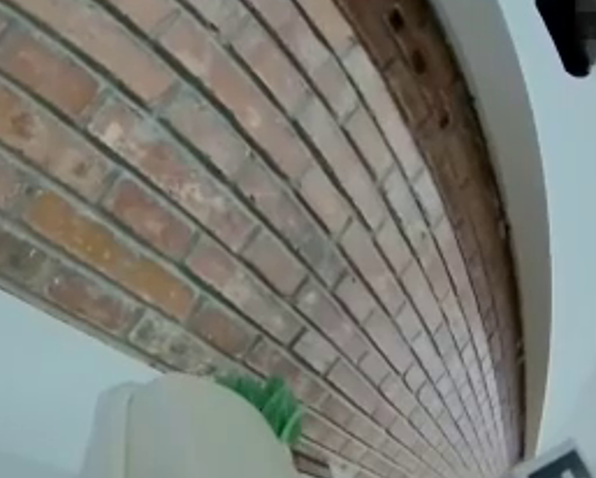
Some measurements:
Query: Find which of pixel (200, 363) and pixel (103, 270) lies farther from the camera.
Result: pixel (200, 363)
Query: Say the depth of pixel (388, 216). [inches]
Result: 24.0
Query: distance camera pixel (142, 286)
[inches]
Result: 15.1
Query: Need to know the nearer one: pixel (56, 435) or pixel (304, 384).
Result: pixel (56, 435)
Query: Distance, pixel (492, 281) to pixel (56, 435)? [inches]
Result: 39.1
